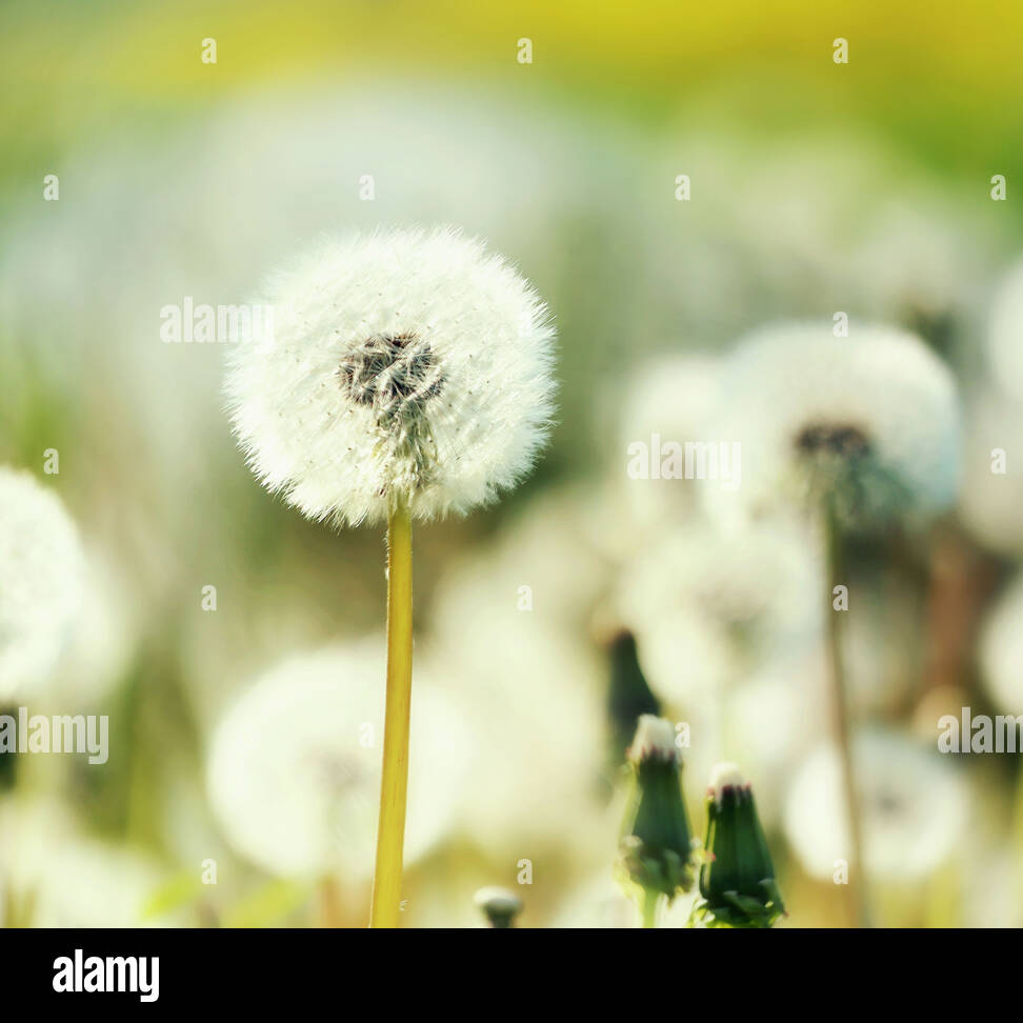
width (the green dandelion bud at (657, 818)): 9 millimeters.
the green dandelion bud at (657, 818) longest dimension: 29 millimeters.
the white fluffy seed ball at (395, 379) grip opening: 47 millimeters.
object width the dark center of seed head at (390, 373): 14 millimeters.
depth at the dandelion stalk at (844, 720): 232 millimeters.
